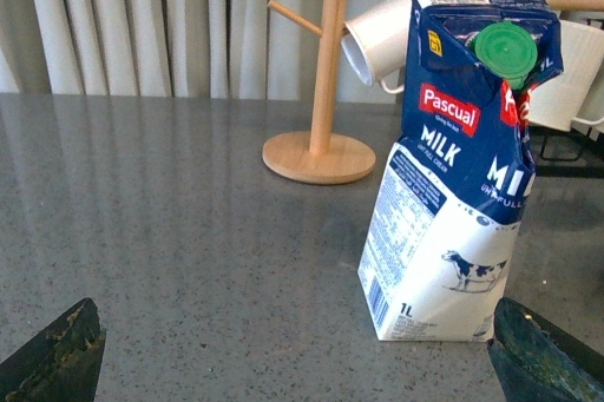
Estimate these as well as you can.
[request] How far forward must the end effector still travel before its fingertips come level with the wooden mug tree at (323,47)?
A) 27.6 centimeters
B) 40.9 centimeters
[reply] B)
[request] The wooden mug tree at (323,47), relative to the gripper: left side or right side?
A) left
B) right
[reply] B)
